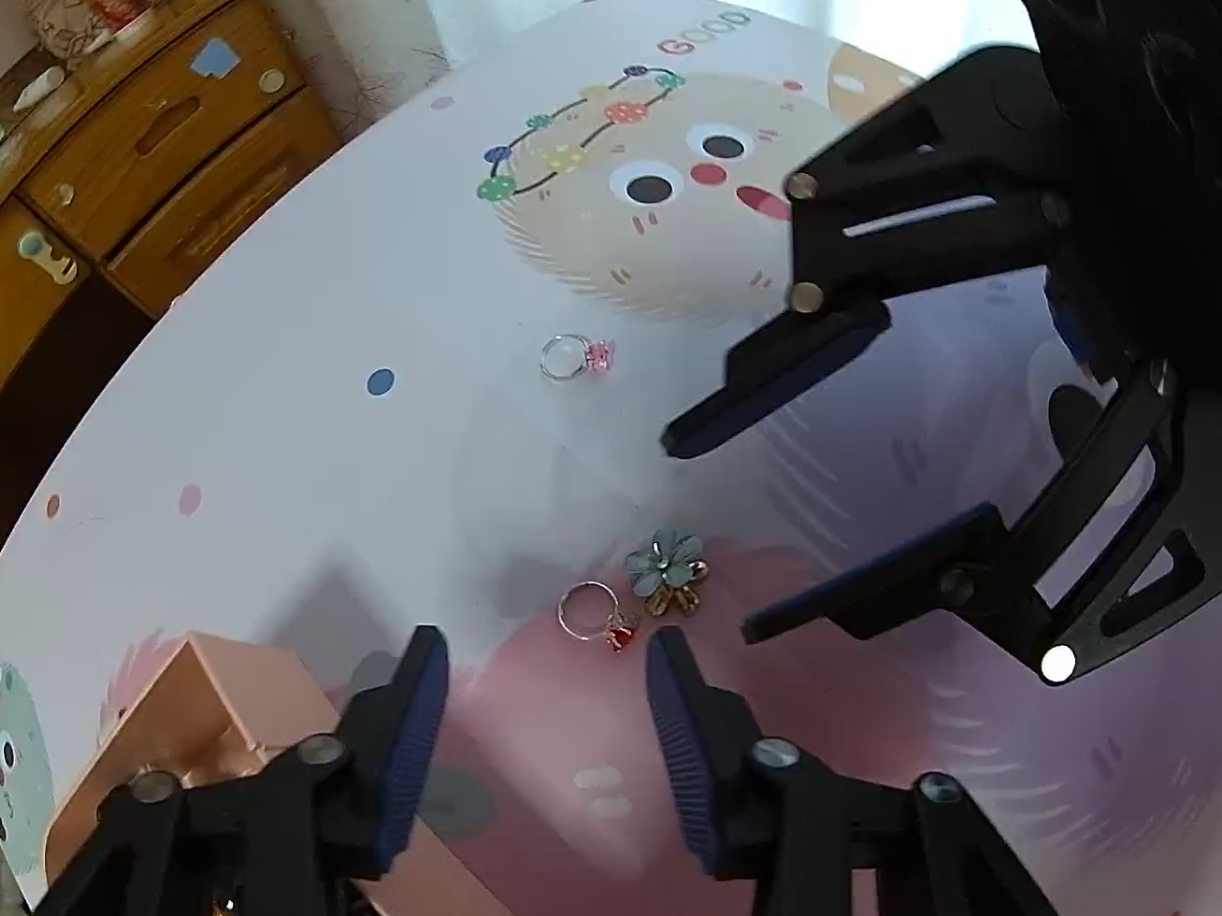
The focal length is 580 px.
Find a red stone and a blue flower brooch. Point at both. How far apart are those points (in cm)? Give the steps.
Red stone: pixel (591, 616), depth ≈ 15.2 cm
Blue flower brooch: pixel (664, 567), depth ≈ 15.0 cm
Offset across the image ≈ 2.3 cm
Depth offset = 15.2 - 15.0 = 0.2 cm
Distance = √(offset across the image² + depth offset²) = √(2.3² + 0.2²) = 2.3 cm
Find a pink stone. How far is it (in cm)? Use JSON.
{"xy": [575, 355], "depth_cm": 17.9}
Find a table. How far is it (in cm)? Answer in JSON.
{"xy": [318, 425], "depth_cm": 19.1}
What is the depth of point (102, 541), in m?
0.198
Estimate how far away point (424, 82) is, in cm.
45.6
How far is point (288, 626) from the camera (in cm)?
16.8
